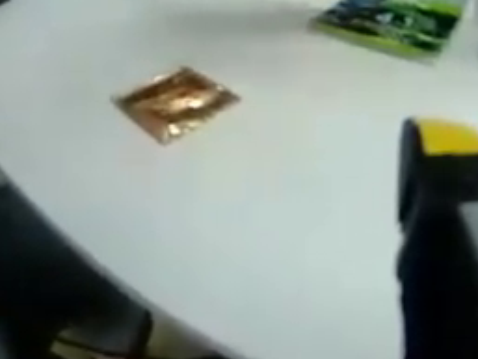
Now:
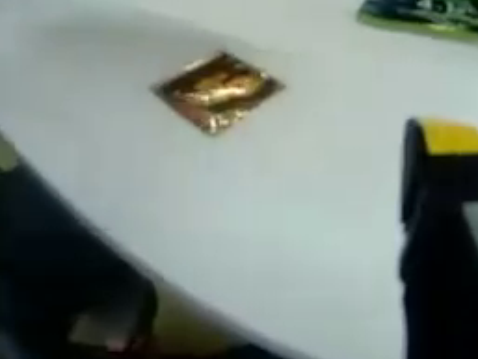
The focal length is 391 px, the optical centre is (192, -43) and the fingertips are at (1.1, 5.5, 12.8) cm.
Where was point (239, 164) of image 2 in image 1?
[187, 170]
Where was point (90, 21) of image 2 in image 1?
[68, 41]
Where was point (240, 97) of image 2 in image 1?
[196, 108]
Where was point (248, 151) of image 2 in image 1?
[201, 161]
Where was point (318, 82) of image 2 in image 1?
[273, 95]
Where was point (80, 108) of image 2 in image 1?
[51, 119]
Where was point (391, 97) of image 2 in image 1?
[339, 108]
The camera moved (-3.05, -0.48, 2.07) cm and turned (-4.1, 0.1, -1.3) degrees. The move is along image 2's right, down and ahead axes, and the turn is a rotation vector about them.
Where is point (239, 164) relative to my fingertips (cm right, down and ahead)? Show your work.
Same point in image 1: (187, 170)
Lens distortion: too large to triangulate
Depth ≈ 18.1 cm
Right of the camera ≈ 2.4 cm
Down from the camera ≈ 10.7 cm
Offset = (right, down, depth) − fingertips = (2.4, 10.7, 18.1) − (1.1, 5.5, 12.8) = (1.3, 5.2, 5.3) cm
Between the fingers? no
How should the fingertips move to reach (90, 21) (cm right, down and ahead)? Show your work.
Same point in image 1: (68, 41)
Lens distortion: too large to triangulate
Depth ≈ 34.5 cm
Right of the camera ≈ -9.3 cm
Down from the camera ≈ 5.8 cm
Offset = (right, down, depth) − fingertips = (-9.3, 5.8, 34.5) − (1.1, 5.5, 12.8) = (-10.4, 0.3, 21.7) cm
Between the fingers? no
